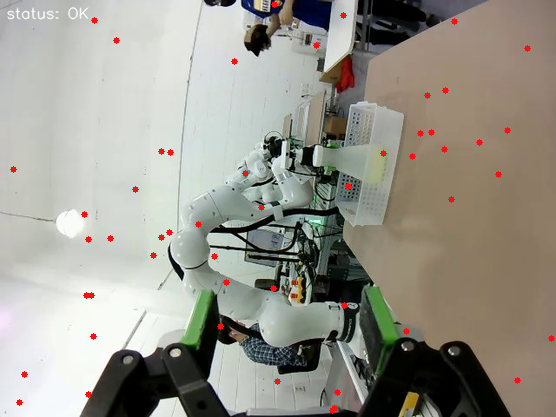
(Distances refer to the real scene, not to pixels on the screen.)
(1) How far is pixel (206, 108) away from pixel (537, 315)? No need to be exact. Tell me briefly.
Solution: Just about 411 centimetres.
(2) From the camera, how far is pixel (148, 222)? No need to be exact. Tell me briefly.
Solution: Its depth is about 421 centimetres.
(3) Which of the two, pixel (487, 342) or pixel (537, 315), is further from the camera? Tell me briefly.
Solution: Pixel (487, 342), I'd say.
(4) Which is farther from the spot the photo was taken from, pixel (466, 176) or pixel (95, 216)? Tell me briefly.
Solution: Pixel (95, 216) is the farther one.
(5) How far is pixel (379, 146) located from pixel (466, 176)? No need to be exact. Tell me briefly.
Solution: Approximately 27 centimetres.
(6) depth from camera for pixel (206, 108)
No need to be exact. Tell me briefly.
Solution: About 387 centimetres.
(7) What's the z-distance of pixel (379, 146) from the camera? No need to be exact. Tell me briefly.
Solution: Close to 66 centimetres.
